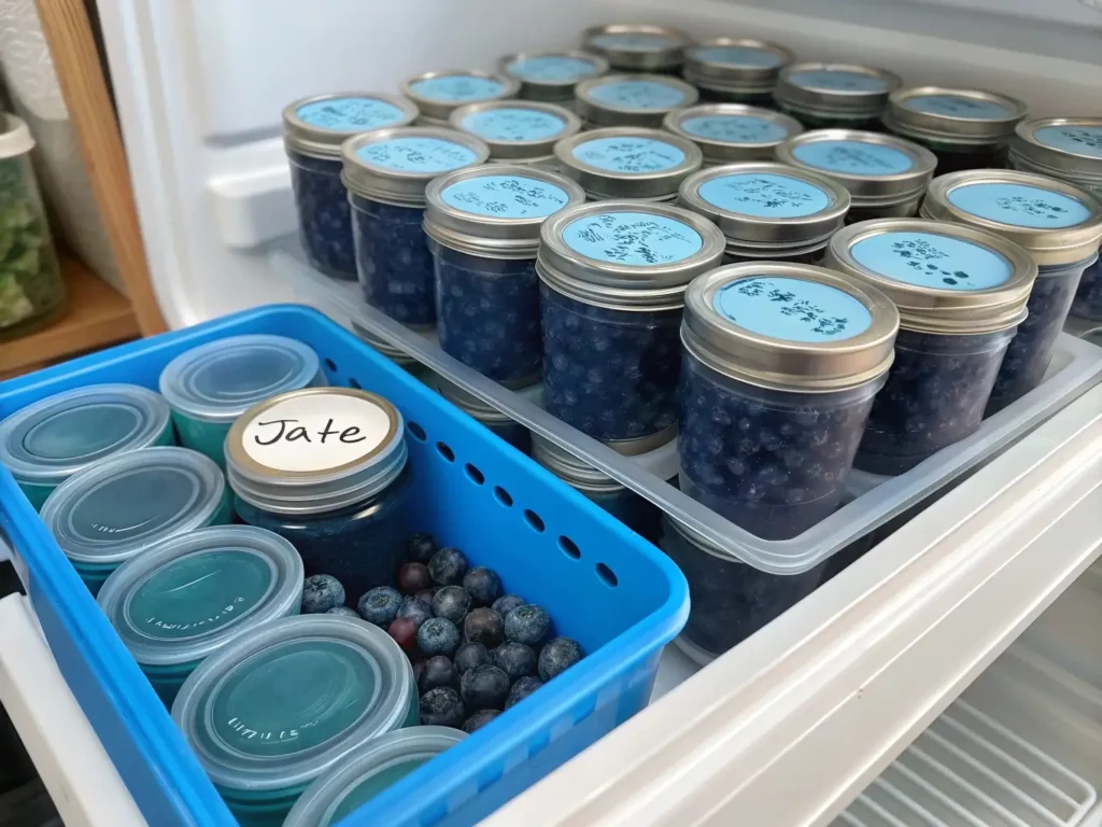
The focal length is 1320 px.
What width must the gripper clear to close on the jar filled with blueberry jam at pixel (777, 391)?
2.4in
Judging true size rather than image size, which is larger, the teal plastic container at pixel (199, 597) or the jar filled with blueberry jam at pixel (777, 391)?
the jar filled with blueberry jam
How big is the metal screw lid at pixel (938, 274) along its longest side?
2.8in
Work out how long the clear snap-on lid at pixel (293, 700) is.
3.0in
What's your best estimate of how long the light blue round label at pixel (792, 309) is?
2.1in
